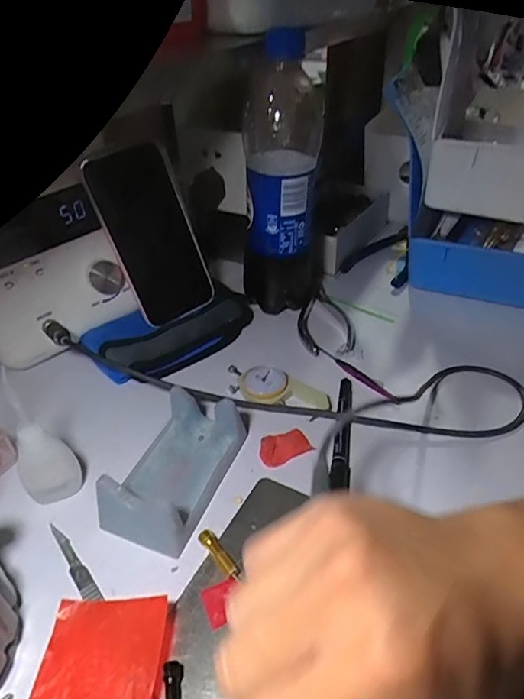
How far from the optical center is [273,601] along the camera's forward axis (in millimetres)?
159

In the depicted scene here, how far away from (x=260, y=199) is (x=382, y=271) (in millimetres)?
204

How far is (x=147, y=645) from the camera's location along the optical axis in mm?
250

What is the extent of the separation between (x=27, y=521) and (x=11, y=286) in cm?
19.8

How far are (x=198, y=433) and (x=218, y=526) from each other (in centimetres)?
7.6

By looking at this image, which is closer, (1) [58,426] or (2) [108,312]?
(1) [58,426]

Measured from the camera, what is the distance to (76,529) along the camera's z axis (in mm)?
316

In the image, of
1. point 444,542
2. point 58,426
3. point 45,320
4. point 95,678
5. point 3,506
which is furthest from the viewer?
point 45,320

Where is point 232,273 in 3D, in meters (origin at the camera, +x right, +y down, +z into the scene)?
(-0.036, -0.093, 0.599)

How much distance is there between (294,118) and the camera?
408 mm

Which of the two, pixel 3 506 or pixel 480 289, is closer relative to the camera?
pixel 3 506

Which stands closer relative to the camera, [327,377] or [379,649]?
[379,649]

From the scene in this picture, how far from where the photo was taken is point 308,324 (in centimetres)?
49.3

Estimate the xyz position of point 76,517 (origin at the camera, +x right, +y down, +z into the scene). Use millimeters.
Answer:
(-123, 111, 323)

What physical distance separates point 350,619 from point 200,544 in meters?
0.180

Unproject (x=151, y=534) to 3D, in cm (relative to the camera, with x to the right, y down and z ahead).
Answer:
(-6.7, 11.3, 29.8)

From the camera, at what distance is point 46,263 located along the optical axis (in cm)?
42.3

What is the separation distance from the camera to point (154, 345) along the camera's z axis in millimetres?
436

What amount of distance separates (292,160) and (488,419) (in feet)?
0.879

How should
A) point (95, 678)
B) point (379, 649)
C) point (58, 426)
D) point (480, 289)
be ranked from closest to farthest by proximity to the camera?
point (379, 649)
point (95, 678)
point (58, 426)
point (480, 289)

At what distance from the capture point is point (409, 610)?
13.9 centimetres

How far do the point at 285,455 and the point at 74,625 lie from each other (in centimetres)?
16.7

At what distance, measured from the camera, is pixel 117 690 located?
0.782ft
